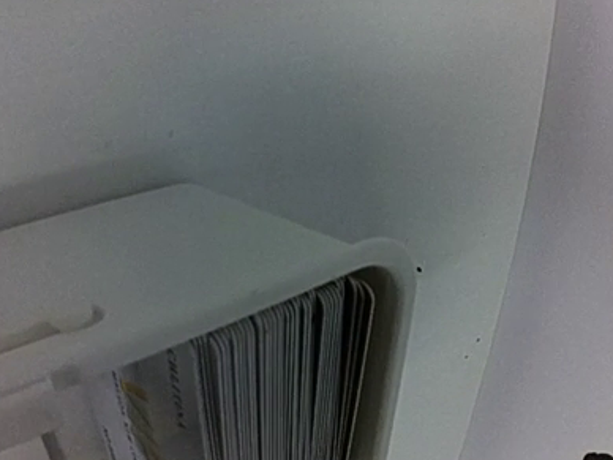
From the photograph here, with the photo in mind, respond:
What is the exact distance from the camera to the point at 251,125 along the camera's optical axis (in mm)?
143

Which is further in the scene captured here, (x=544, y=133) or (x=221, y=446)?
(x=544, y=133)

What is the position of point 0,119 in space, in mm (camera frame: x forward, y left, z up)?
(99, 64, 23)

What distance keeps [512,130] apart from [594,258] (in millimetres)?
100

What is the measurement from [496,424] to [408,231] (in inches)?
9.33

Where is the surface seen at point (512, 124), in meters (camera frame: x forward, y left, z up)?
(0.232, -0.094, 0.048)

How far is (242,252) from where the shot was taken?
9.5cm

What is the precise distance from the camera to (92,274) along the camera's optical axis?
87 millimetres

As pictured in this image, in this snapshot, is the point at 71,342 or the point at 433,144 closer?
the point at 71,342

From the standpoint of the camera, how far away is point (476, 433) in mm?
387

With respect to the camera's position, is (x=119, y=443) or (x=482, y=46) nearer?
(x=119, y=443)

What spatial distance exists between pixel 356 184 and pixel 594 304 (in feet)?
0.627

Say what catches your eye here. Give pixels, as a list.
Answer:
- white tray (383, 331)

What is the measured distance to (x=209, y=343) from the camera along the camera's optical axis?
0.081m

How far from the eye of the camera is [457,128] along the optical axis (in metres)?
0.205

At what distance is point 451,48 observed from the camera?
0.185 metres

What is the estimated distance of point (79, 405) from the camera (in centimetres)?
13.4

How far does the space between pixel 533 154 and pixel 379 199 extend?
117 millimetres
